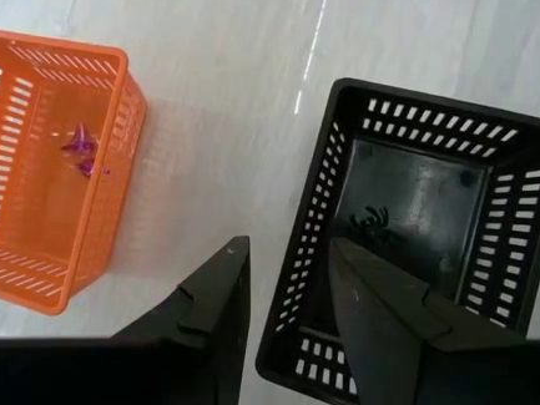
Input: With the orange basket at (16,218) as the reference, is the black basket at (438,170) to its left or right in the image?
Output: right
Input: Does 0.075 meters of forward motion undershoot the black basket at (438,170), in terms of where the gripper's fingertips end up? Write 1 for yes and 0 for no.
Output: 1
